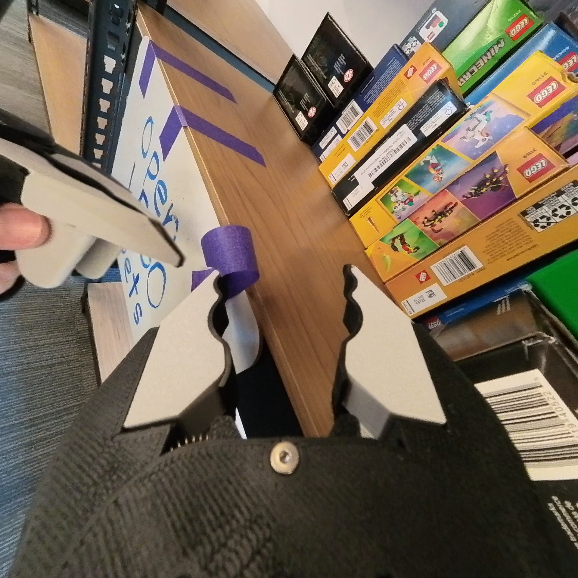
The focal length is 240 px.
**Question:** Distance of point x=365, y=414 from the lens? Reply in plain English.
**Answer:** Roughly 2.7 in from the viewpoint.

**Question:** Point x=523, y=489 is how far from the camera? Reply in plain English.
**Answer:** That's 1.9 in.

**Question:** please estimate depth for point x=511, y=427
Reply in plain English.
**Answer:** I'd estimate 3.4 in.

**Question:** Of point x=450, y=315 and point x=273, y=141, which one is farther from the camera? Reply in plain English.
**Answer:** It's point x=273, y=141.

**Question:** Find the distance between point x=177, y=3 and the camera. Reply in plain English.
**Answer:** Estimated at 13.1 in.

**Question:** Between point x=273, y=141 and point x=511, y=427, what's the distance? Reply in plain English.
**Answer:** I get 12.3 in.

